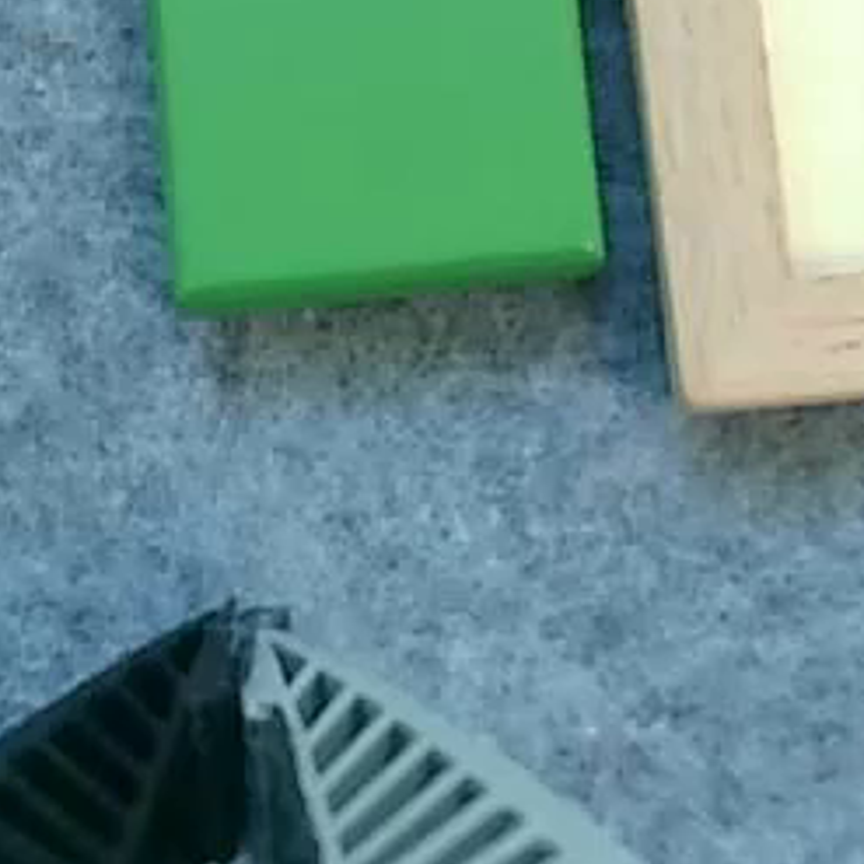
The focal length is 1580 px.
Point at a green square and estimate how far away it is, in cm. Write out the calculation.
Position in the image: (372, 71)
Endpoints: (156, 103), (580, 58)
Apparent size = sqrt((580 - 156)^2 + (103 - 58)^2) = 426 px
Physical size: about 3.3 cm
Distance from the camera = focal length * physical size / apparent size = 1580 * 3.3 / 426 = 12.2 cm
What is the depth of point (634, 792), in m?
0.126
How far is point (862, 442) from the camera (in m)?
0.126
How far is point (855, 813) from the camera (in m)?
0.124
